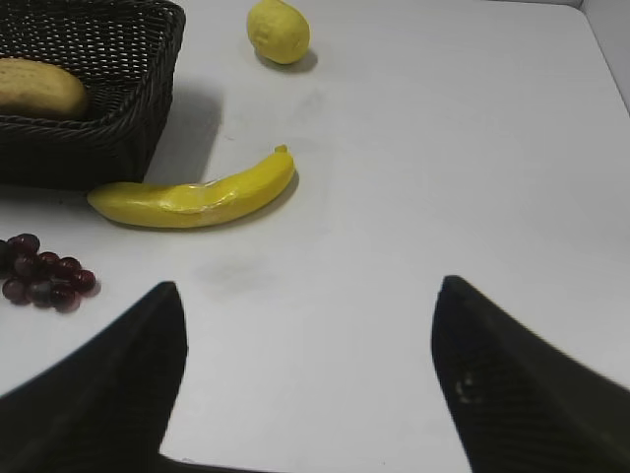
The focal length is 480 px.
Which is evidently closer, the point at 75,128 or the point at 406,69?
the point at 75,128

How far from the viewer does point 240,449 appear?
1.014ft

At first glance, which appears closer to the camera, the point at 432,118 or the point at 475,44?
the point at 432,118

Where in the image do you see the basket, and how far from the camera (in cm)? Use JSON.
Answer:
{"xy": [128, 148], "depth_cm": 38.2}

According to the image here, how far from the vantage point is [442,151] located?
1.506 ft

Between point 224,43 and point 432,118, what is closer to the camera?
point 432,118

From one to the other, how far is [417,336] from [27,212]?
0.35 m

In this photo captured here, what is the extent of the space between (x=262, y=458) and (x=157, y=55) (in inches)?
12.35

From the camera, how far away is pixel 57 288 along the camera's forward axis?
0.36m

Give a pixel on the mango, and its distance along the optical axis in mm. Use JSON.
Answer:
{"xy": [36, 88], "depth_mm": 416}

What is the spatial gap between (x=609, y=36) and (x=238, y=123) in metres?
0.42

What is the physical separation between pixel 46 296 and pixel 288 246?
0.18m

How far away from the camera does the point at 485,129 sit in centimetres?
47.6

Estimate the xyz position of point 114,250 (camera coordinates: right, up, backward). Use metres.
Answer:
(-0.167, -0.026, -0.400)

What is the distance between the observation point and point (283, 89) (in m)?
0.53

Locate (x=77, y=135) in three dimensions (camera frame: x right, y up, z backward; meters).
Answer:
(-0.172, 0.060, -0.350)

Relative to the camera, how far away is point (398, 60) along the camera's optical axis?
0.56 meters

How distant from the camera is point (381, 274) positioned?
1.239 feet

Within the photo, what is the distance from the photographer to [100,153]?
0.37 metres
